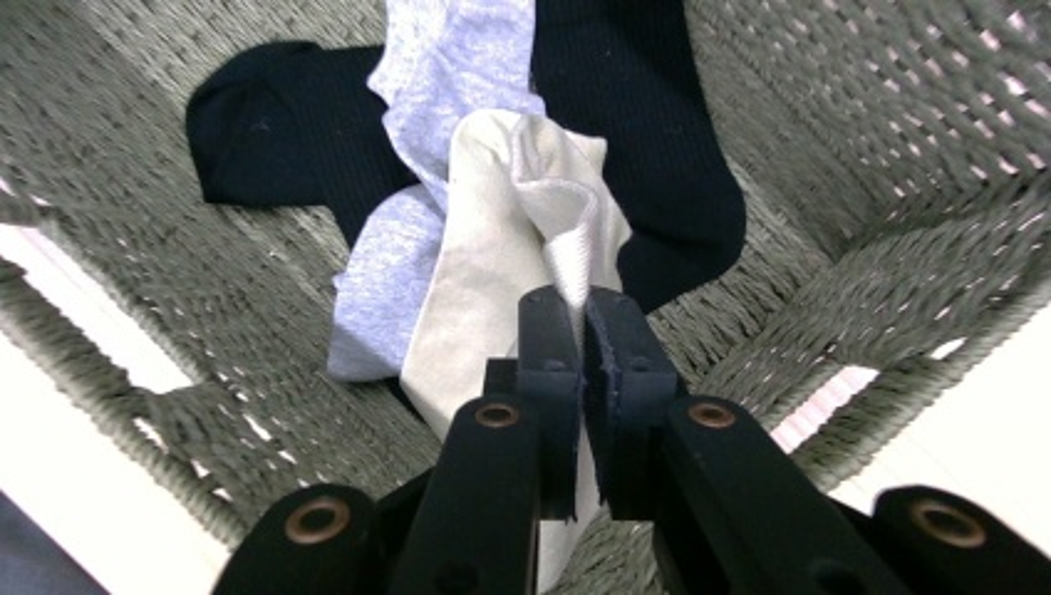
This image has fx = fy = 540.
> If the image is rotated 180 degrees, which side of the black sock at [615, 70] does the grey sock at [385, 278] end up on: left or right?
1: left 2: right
2
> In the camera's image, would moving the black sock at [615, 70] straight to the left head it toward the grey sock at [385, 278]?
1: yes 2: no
1
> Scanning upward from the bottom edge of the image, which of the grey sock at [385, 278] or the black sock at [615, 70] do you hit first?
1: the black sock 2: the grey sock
2
